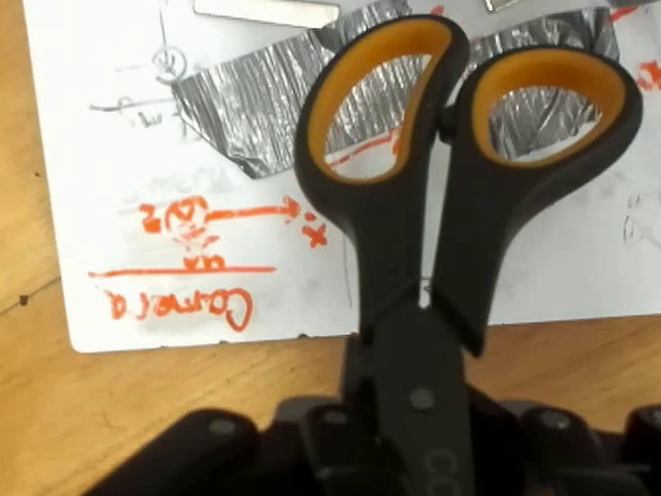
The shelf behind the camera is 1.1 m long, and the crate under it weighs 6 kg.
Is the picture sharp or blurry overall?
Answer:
Blurry
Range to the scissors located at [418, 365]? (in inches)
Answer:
Roughly 5.3in.
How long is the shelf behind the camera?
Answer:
1.1 m
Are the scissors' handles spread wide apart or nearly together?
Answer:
Nearly together
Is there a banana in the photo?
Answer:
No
